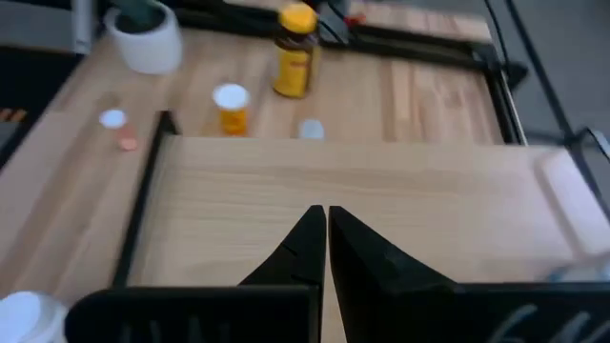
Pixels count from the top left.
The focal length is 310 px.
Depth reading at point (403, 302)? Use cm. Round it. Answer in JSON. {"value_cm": 5}
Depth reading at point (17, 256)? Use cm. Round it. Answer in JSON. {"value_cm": 35}
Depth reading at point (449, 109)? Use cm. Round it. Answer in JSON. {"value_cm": 55}
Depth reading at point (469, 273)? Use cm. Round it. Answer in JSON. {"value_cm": 24}
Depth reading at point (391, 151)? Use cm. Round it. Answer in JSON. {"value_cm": 30}
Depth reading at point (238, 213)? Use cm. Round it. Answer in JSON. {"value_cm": 25}
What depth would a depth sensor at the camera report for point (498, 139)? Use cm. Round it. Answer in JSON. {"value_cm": 52}
